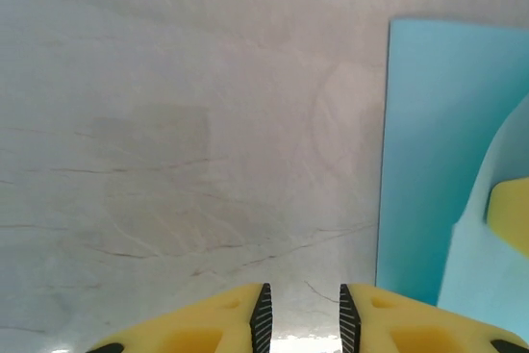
how far should the hand go to the side and up or down to be in front of the paper at pixel (423, 149)
(1) right: 4.2 cm / up: 1.7 cm (2) left: 4.2 cm / up: 1.7 cm
(1) right: 4.2 cm / up: 1.7 cm
What's the remaining forward stroke to the paper at pixel (423, 149)?
(1) 15.5 cm (2) 9.1 cm (3) 3.2 cm (4) 5.4 cm
(4) 5.4 cm
